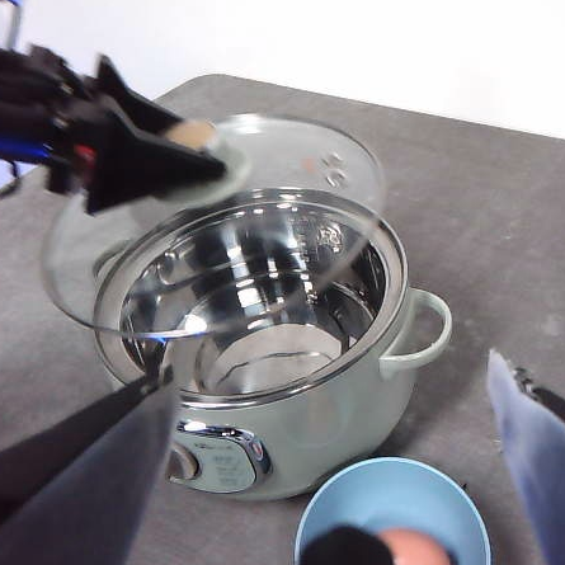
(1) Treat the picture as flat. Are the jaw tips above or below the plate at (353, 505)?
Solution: above
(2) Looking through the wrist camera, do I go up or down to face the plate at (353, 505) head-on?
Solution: down
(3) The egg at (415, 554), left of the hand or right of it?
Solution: right
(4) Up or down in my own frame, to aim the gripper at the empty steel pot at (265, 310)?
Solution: down
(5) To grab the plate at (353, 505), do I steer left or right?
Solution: right
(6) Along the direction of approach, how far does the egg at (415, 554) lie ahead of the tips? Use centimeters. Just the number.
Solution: 16.1
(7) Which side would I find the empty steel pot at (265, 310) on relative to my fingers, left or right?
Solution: left
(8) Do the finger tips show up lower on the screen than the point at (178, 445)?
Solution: no
